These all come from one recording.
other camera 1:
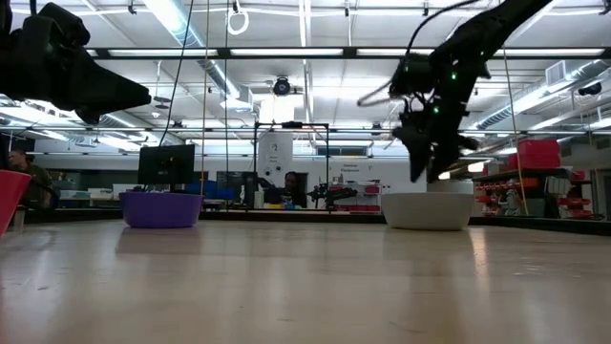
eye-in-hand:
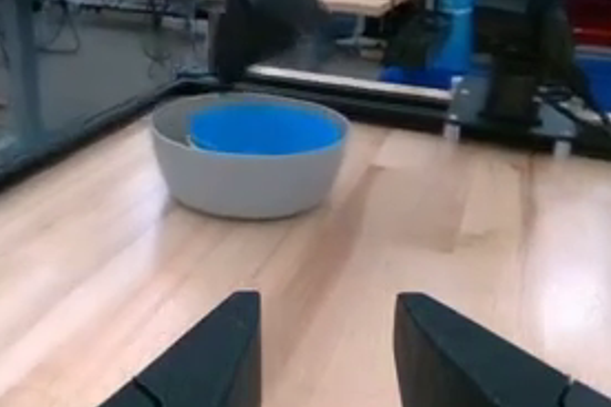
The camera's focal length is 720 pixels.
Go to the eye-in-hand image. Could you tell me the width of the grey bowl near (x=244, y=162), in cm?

14.2 centimetres

